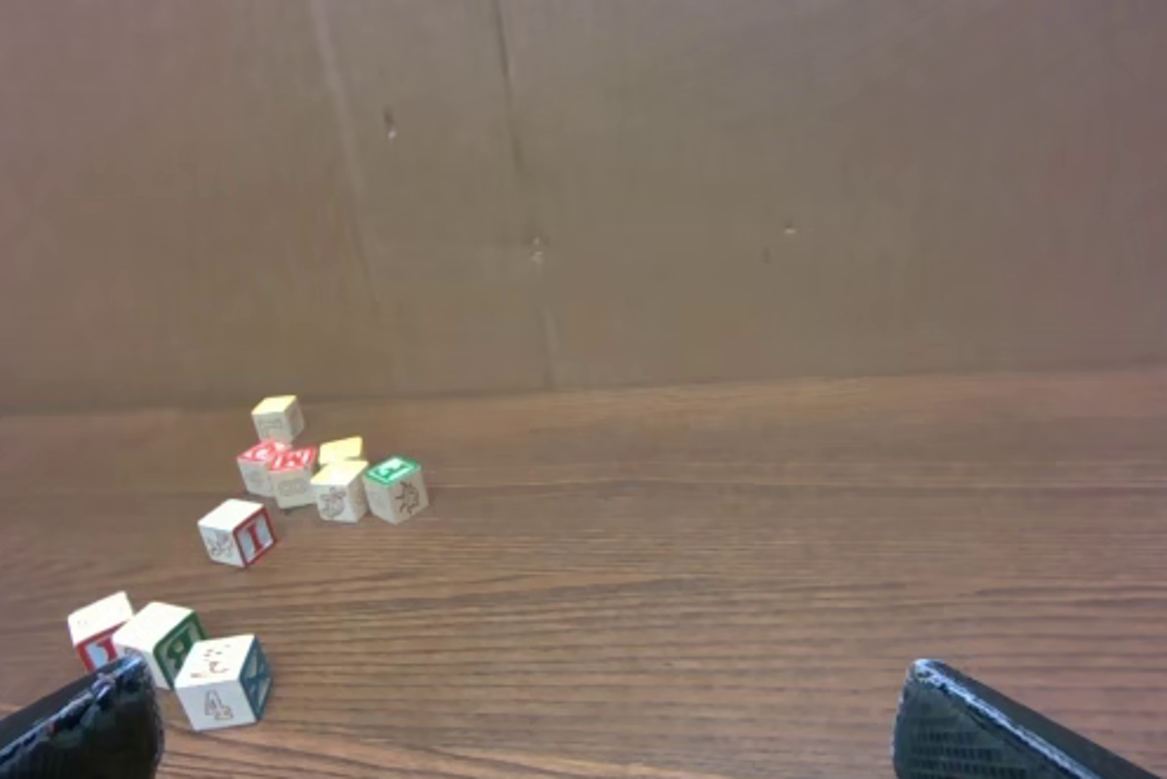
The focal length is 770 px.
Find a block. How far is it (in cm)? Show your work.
Pixel: (224, 683)
Edges: (175, 690), (270, 676)
Size in pixels = sqrt((270 - 175)**2 + (690 - 676)**2) = 96 px
True size ~ 4.3 cm
Distance from the camera = focal length * true size / size in pixels = 770 * 4.3 / 96 = 34.5 cm
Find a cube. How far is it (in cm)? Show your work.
Pixel: (238, 537)
Edges: (204, 546), (270, 519)
Size in pixels = sqrt((270 - 204)**2 + (546 - 519)**2) = 71 px
True size ~ 4.3 cm
Distance from the camera = focal length * true size / size in pixels = 770 * 4.3 / 71 = 46.6 cm
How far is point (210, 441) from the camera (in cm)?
67.3
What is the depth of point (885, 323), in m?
0.565
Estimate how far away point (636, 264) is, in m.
0.592
